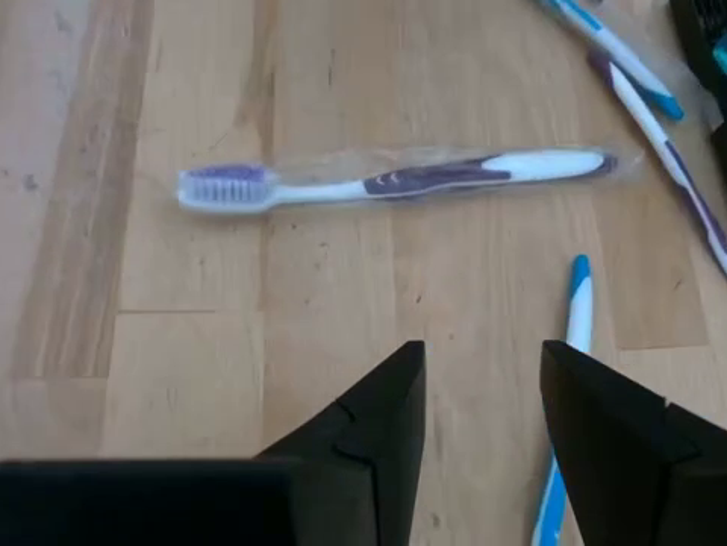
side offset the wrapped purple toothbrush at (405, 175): left 2.3 cm
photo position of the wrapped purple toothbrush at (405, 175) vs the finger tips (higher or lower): higher
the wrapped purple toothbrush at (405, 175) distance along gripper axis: 10.4 cm
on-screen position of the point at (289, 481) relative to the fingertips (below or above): below
